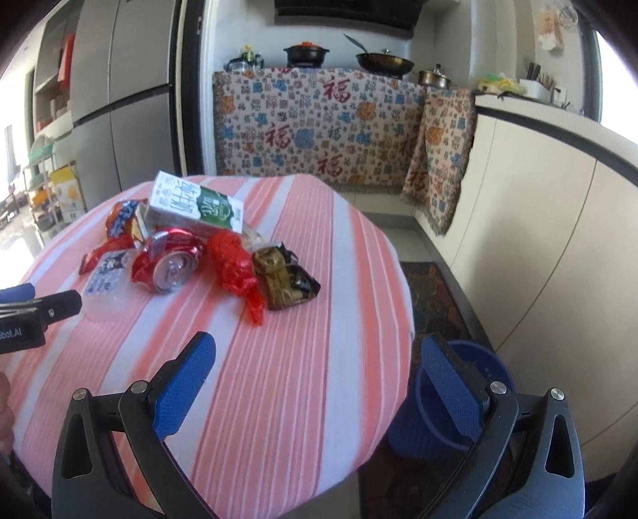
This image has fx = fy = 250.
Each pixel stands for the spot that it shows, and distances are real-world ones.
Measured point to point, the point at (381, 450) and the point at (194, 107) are 137cm apart.
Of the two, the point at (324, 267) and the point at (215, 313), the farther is the point at (324, 267).
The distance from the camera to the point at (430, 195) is 100cm.
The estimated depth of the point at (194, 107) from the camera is 79cm.
